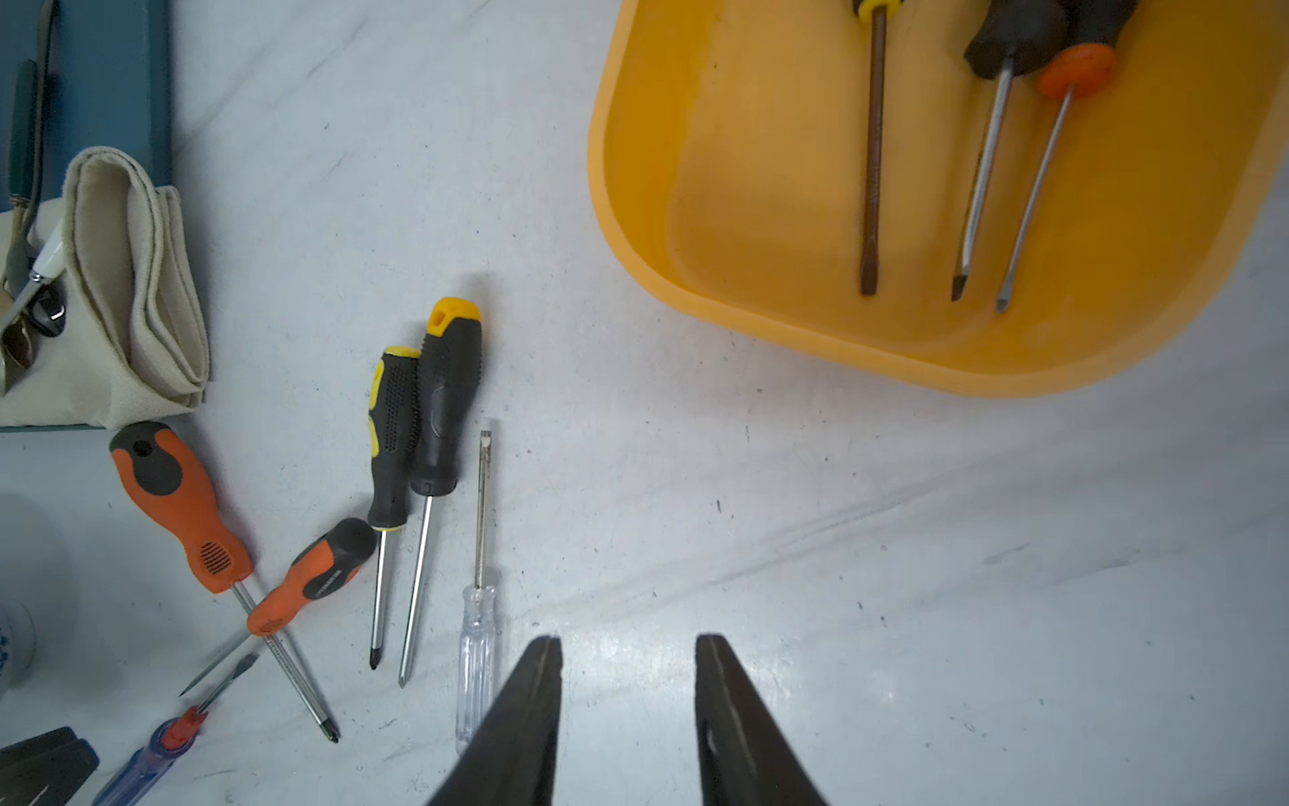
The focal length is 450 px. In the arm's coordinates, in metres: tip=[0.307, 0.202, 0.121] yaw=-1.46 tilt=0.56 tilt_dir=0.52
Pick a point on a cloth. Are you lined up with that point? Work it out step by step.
Cloth: at (123, 371)
Where the gripper would land: (688, 538)
Error right in the picture ≈ -0.289 m
Error up in the picture ≈ 0.069 m
Picture right, in the arm's axes = (cos(yaw), sin(yaw)) = (cos(-1.46), sin(-1.46)) = (0.111, -0.994)
Picture up, in the arm's axes = (-sin(yaw), cos(yaw)) = (0.994, 0.111)
Move = error right · picture right + error up · picture up = -0.289 · (0.111, -0.994) + 0.069 · (0.994, 0.111) = (0.037, 0.295) m
New position = tip + move = (0.307, 0.202) + (0.037, 0.295) = (0.344, 0.497) m
Length of the move = √(0.037² + 0.295²) = 0.297 m
Lined up (within 0.02 m)? 0.297 ≥ 0.02, so no
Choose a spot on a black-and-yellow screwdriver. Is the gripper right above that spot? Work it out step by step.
Black-and-yellow screwdriver: at (391, 412)
Where the gripper would land: (688, 538)
Error right in the picture ≈ -0.134 m
Error up in the picture ≈ 0.050 m
Picture right, in the arm's axes = (cos(yaw), sin(yaw)) = (cos(-1.46), sin(-1.46)) = (0.111, -0.994)
Picture up, in the arm's axes = (-sin(yaw), cos(yaw)) = (0.994, 0.111)
Move = error right · picture right + error up · picture up = -0.134 · (0.111, -0.994) + 0.050 · (0.994, 0.111) = (0.035, 0.139) m
New position = tip + move = (0.307, 0.202) + (0.035, 0.139) = (0.342, 0.341) m
Length of the move = √(0.035² + 0.139²) = 0.143 m
Lined up (within 0.02 m)? 0.143 ≥ 0.02, so no
